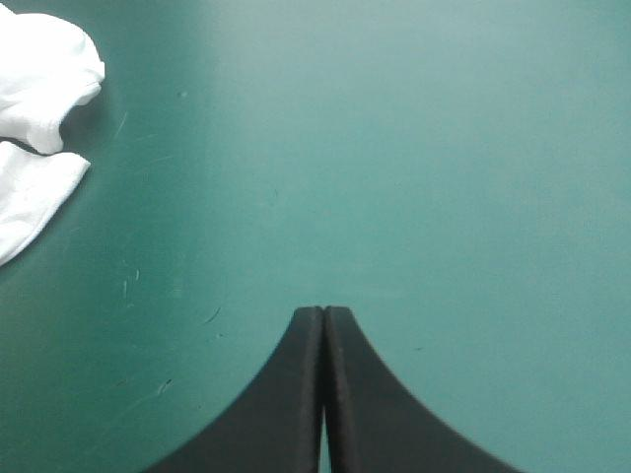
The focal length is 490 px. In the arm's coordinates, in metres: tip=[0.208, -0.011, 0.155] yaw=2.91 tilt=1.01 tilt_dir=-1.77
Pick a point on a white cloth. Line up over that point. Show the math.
White cloth: at (35, 182)
Spot straight below the gripper: (326, 425)
Error right in the picture ≈ -0.151 m
Error up in the picture ≈ 0.117 m
Picture right, in the arm's axes = (cos(yaw), sin(yaw)) = (cos(2.91), sin(2.91)) = (-0.973, 0.230)
Picture up, in the arm's axes = (-sin(yaw), cos(yaw)) = (-0.230, -0.973)
Move = error right × picture right + error up × picture up = -0.151 × (-0.973, 0.230) + 0.117 × (-0.230, -0.973) = (0.120, -0.149) m
Target = tip + move = (0.208, -0.011) + (0.120, -0.149) = (0.328, -0.160) m
Length of the move = √(0.120² + (-0.149)²) = 0.191 m
Lined up before moving (within 0.02 m)? 0.191 ≥ 0.02, so no
